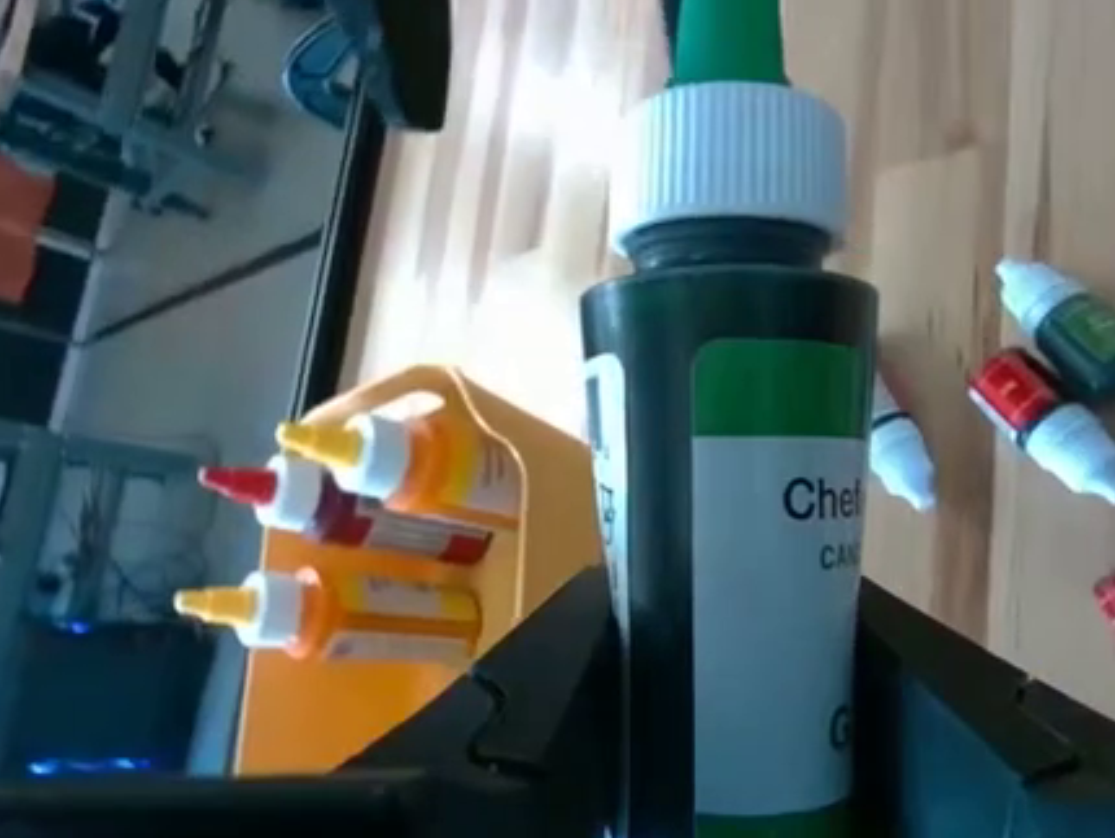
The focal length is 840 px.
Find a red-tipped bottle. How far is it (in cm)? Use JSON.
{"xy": [294, 491], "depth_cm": 31.8}
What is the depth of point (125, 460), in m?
2.80
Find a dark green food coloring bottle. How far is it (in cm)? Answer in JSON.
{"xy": [1082, 333], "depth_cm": 20.9}
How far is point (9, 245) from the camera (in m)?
3.94
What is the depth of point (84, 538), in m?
2.78
